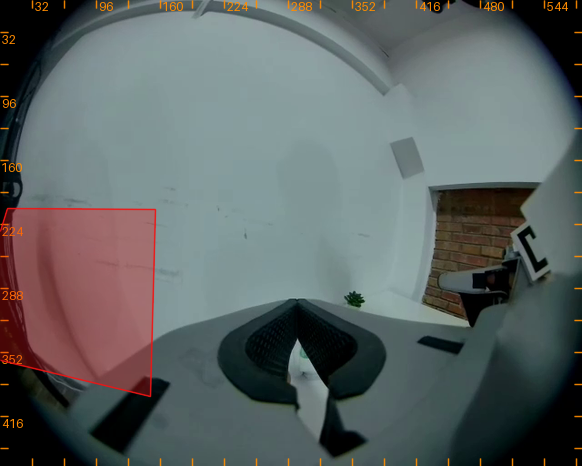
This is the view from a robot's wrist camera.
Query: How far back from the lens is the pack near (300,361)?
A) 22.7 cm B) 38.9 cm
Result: A
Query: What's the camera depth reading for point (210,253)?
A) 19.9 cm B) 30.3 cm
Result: B
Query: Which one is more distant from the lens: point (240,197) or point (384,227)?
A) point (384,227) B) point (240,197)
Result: A
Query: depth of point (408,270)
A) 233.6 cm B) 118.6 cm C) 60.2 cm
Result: C
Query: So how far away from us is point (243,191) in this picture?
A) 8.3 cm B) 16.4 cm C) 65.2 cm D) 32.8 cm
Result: D
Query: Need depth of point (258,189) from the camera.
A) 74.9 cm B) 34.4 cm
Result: B
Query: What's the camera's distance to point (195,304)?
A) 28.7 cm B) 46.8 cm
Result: A
